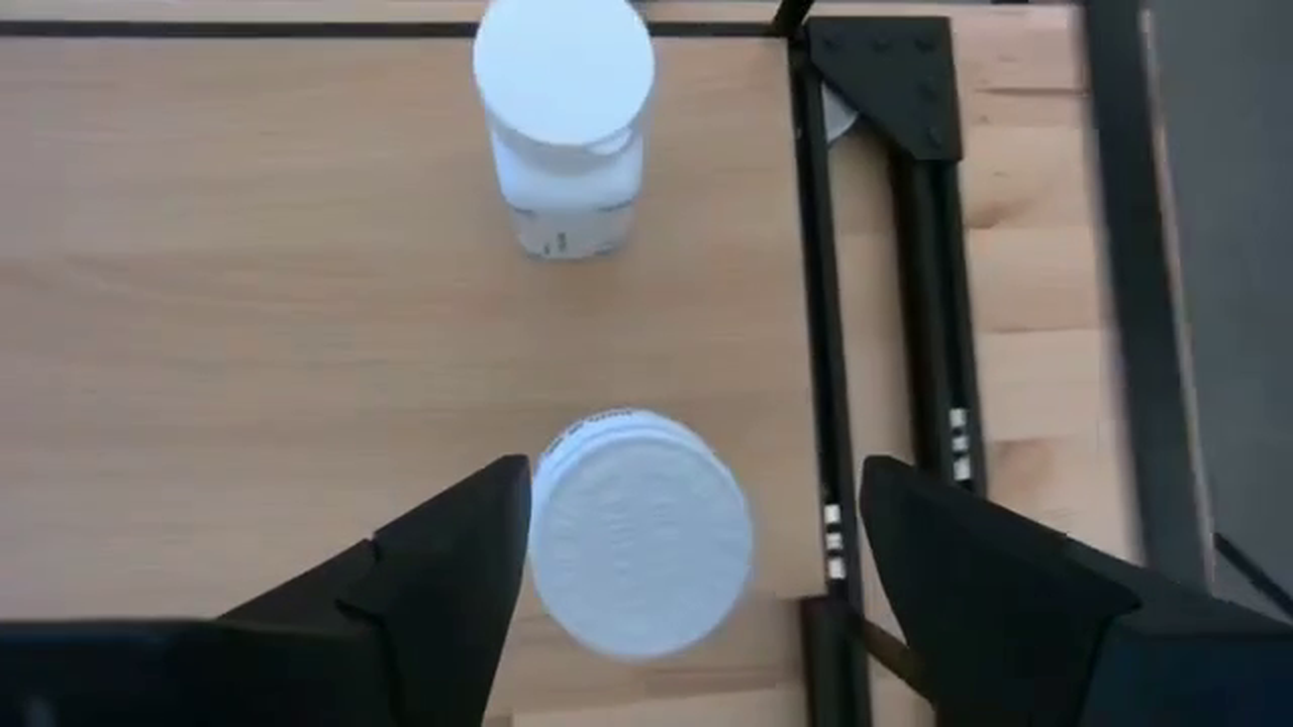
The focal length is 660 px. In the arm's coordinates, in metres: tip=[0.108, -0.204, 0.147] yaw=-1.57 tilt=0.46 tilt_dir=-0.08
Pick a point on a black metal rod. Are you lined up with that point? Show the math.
Black metal rod: at (821, 346)
Where the gripper would land: (691, 471)
Gap right in the picture ≈ 0.058 m
Gap up in the picture ≈ 0.038 m
Picture right, in the arm's axes = (cos(yaw), sin(yaw)) = (cos(-1.57), sin(-1.57)) = (0.001, -1.000)
Picture up, in the arm's axes = (-sin(yaw), cos(yaw)) = (1.000, 0.001)
Move = gap right × picture right + gap up × picture up = 0.058 × (0.001, -1.000) + 0.038 × (1.000, 0.001) = (0.038, -0.058) m
New position = tip + move = (0.108, -0.204) + (0.038, -0.058) = (0.146, -0.262) m
Distance to move = √(0.038² + (-0.058)²) = 0.069 m
Lined up (within 0.02 m)? 0.069 ≥ 0.02, so no
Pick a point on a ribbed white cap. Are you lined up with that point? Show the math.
Ribbed white cap: at (637, 530)
Where the gripper would land: (691, 471)
Gap right in the picture ≈ -0.010 m
Gap up in the picture ≈ -0.012 m
Picture right, in the arm's axes = (cos(yaw), sin(yaw)) = (cos(-1.57), sin(-1.57)) = (0.001, -1.000)
Picture up, in the arm's axes = (-sin(yaw), cos(yaw)) = (1.000, 0.001)
Move = gap right × picture right + gap up × picture up = -0.010 × (0.001, -1.000) + (-0.012) × (1.000, 0.001) = (-0.012, 0.010) m
New position = tip + move = (0.108, -0.204) + (-0.012, 0.010) = (0.096, -0.194) m
Distance to move = √((-0.012)² + 0.010²) = 0.016 m
Lined up (within 0.02 m)? 0.016 < 0.02, so yes
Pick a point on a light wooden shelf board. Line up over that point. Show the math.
Light wooden shelf board: at (241, 303)
Where the gripper would land: (691, 471)
Gap right in the picture ≈ -0.136 m
Gap up in the picture ≈ 0.048 m
Picture right, in the arm's axes = (cos(yaw), sin(yaw)) = (cos(-1.57), sin(-1.57)) = (0.001, -1.000)
Picture up, in the arm's axes = (-sin(yaw), cos(yaw)) = (1.000, 0.001)
Move = gap right × picture right + gap up × picture up = -0.136 × (0.001, -1.000) + 0.048 × (1.000, 0.001) = (0.048, 0.136) m
New position = tip + move = (0.108, -0.204) + (0.048, 0.136) = (0.156, -0.068) m
Distance to move = √(0.048² + 0.136²) = 0.144 m
Lined up to begin with (within 0.02 m)? 0.144 ≥ 0.02, so no
